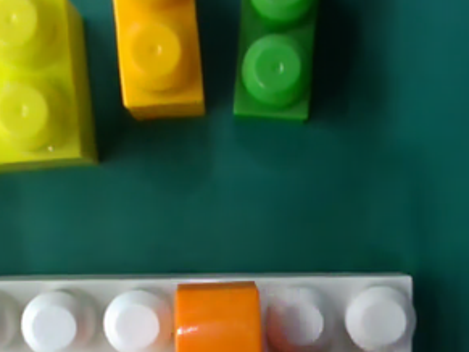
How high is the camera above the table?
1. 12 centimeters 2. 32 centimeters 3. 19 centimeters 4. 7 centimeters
2
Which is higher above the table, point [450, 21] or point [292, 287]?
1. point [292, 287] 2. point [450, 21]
1
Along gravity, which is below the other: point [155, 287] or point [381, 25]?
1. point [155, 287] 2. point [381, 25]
2
